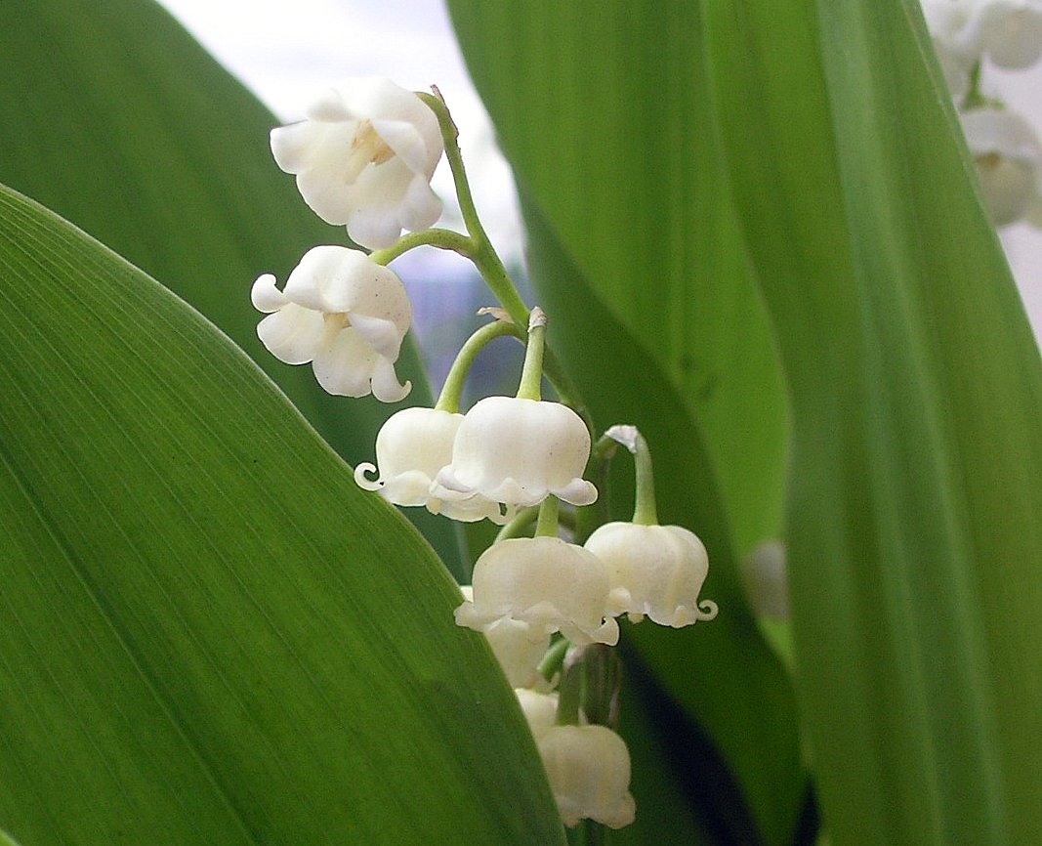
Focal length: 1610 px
Q: Next: overall length of the white flower cluster at (477, 444).
A) 18.0 centimetres
B) 3.9 centimetres
C) 8.4 centimetres
D) 38.5 centimetres
A: B)
Q: Looking at this photo, what's the depth of the white flower cluster at (477, 444)?
A) 12.2 centimetres
B) 18.9 centimetres
C) 7.9 centimetres
A: C)
